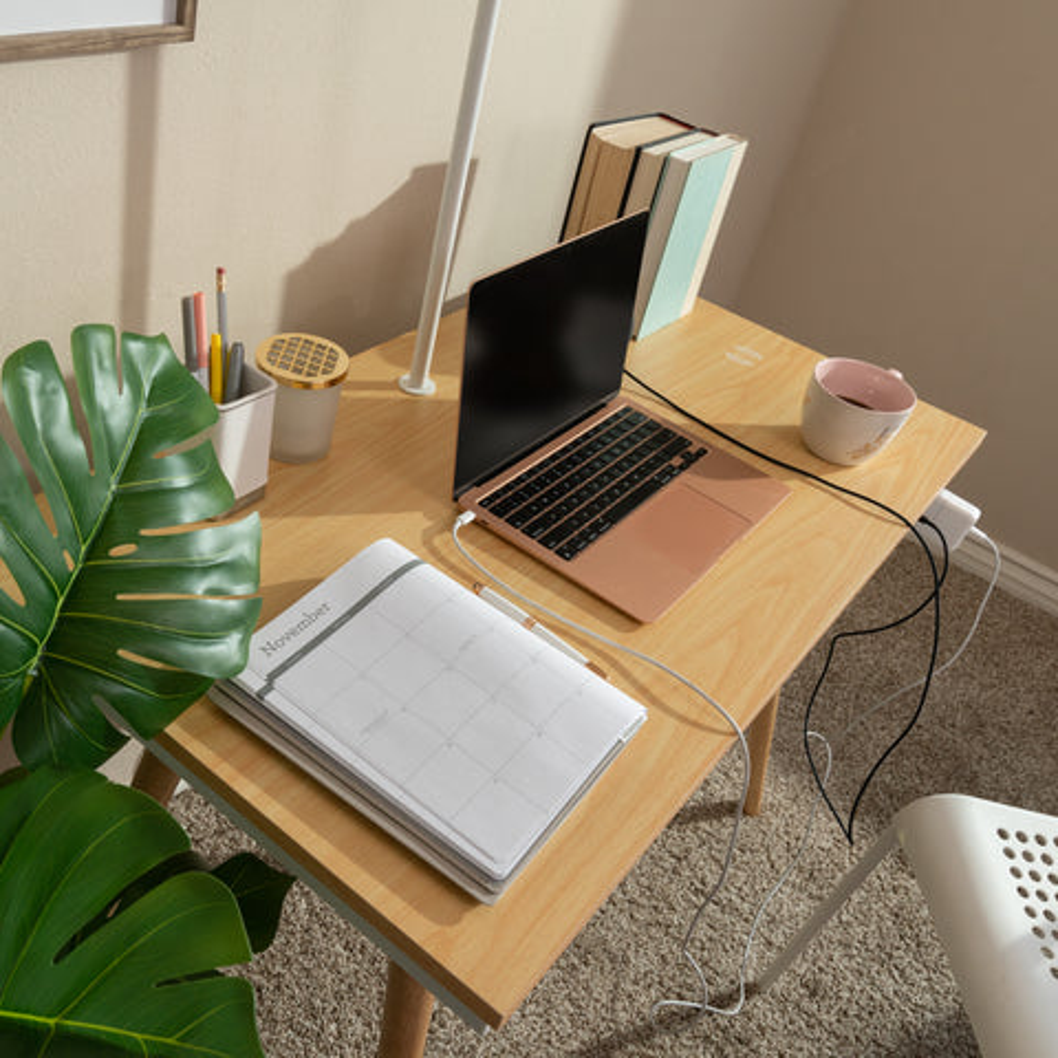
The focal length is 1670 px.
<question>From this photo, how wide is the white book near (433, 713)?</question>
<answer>19 centimetres</answer>
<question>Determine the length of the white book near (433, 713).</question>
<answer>28 centimetres</answer>
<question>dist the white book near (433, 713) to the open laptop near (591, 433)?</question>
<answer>44 centimetres</answer>
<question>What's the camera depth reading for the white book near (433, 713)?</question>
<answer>130 centimetres</answer>
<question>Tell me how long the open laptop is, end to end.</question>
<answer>35 centimetres</answer>
